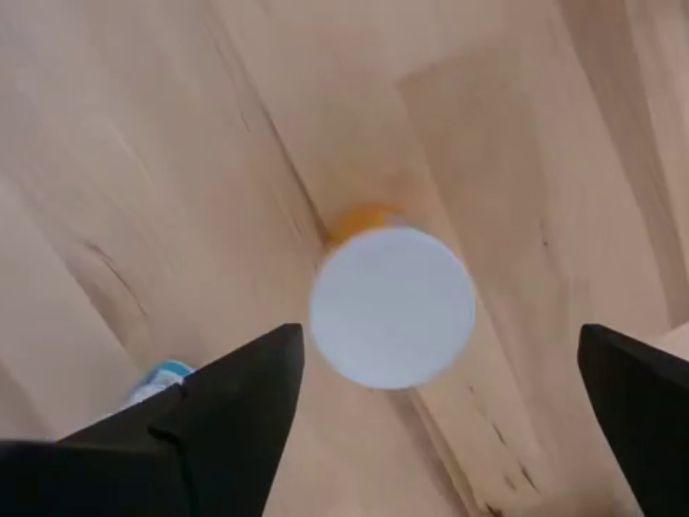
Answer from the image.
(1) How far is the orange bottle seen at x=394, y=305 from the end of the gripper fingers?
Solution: 2.4 centimetres
